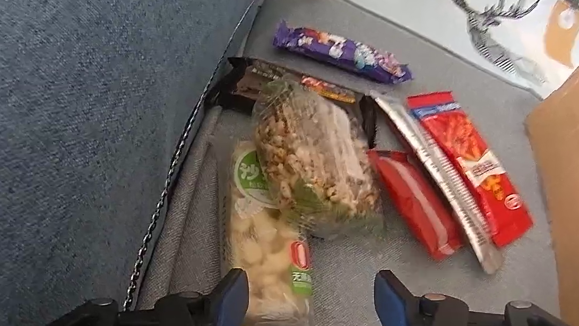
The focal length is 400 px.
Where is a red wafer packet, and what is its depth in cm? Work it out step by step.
Pixel: (413, 203)
Edges: (381, 150), (452, 252)
Apparent span = √((452 - 381)² + (252 - 150)²) = 124 px
Real span ≈ 8.1 cm
Depth = focal length × real span / apparent span = 400 × 8.1 / 124 = 26.1 cm
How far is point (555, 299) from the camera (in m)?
0.27
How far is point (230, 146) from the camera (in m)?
0.25
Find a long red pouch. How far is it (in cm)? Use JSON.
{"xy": [472, 163], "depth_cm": 29.8}
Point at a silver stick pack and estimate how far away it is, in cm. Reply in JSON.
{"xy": [437, 179], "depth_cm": 26.7}
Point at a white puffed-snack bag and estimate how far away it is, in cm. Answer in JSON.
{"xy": [267, 253], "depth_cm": 18.7}
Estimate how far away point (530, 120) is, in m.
0.37
